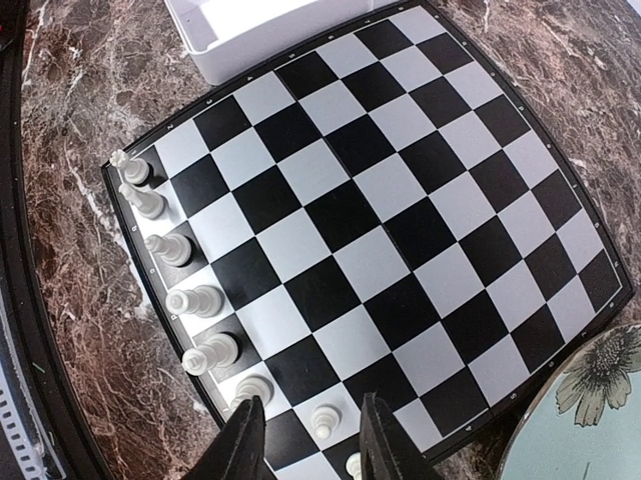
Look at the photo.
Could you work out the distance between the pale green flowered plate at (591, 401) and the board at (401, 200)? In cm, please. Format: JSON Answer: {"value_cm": 19.7}
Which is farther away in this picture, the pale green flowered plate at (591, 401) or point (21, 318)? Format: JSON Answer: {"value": "point (21, 318)"}
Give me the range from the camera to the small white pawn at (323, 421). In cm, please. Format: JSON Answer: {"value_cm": 17.0}
